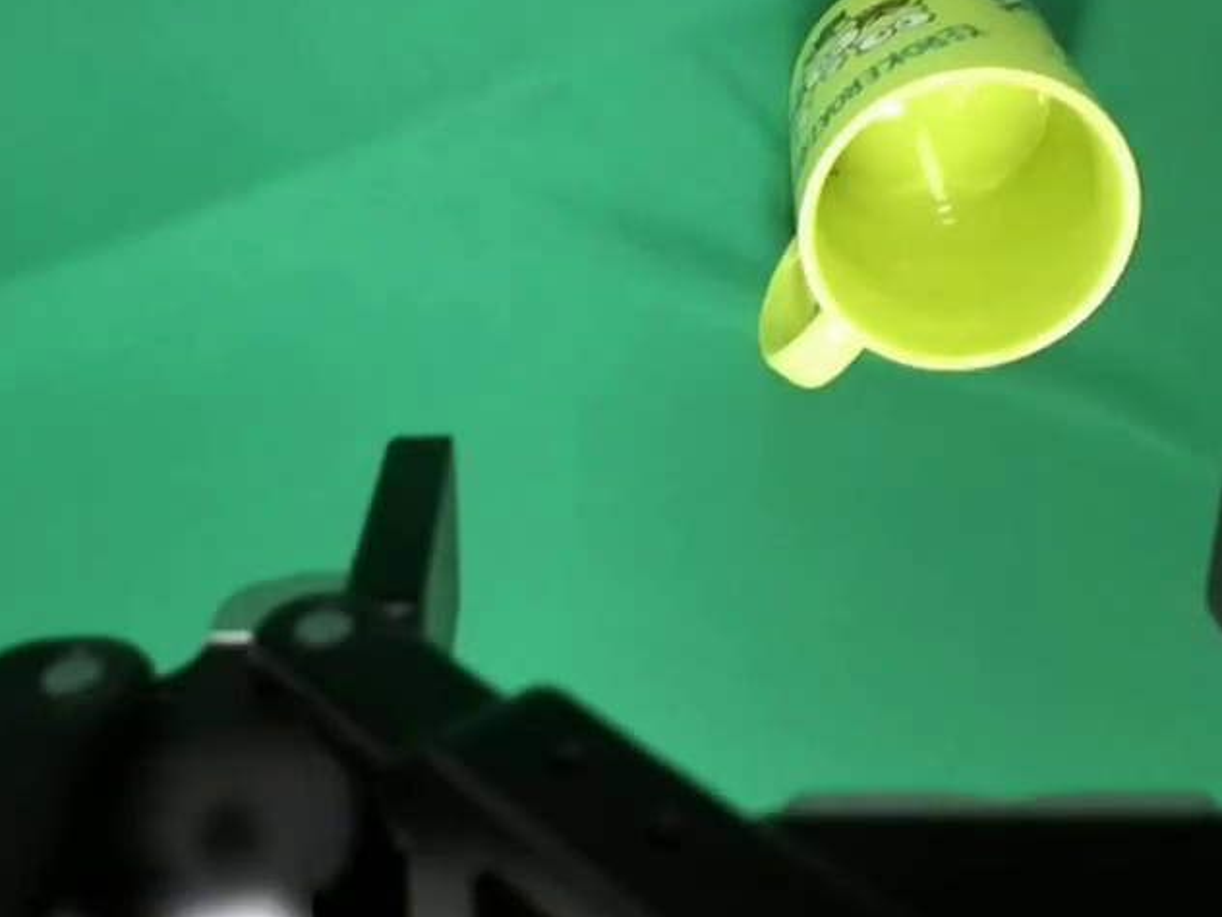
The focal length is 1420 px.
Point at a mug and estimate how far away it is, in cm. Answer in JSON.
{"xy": [967, 211], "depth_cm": 44.0}
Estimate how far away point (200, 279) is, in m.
0.504
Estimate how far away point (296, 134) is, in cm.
47.4
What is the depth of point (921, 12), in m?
0.391
